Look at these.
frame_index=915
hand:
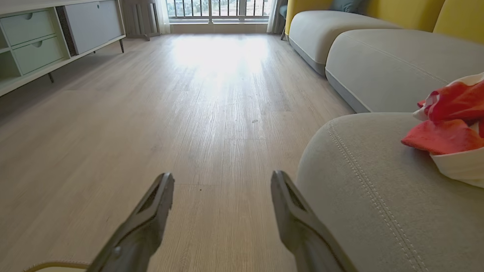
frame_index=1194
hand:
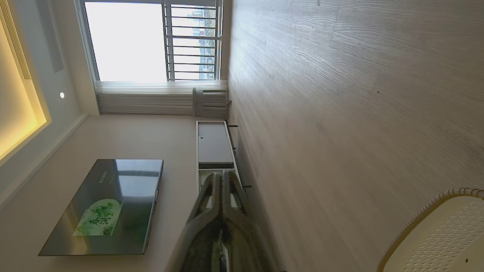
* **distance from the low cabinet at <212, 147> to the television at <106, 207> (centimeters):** 107.3
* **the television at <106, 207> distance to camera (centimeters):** 203.0
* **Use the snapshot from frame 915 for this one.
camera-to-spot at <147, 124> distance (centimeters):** 117.8
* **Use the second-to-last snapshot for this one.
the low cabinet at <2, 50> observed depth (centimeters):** 109.0
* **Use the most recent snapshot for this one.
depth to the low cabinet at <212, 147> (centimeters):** 231.2
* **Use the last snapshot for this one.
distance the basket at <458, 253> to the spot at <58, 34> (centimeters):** 427.9
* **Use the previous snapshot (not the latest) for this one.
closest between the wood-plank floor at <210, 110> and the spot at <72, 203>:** spot at <72, 203>
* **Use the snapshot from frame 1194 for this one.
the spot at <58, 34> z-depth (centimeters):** 314.1
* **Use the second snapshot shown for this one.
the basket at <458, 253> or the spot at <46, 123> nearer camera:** basket at <458, 253>
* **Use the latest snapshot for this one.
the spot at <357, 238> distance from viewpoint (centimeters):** 80.8
